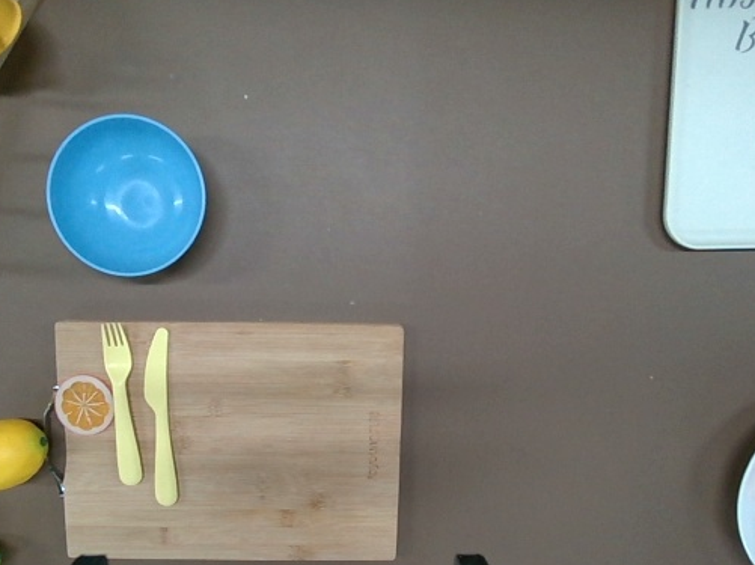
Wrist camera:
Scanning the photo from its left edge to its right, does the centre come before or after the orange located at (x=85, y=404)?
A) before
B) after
B
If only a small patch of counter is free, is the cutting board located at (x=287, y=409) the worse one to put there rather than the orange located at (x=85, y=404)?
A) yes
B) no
A
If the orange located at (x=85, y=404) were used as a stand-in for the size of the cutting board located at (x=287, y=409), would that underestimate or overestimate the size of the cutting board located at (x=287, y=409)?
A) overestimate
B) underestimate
B
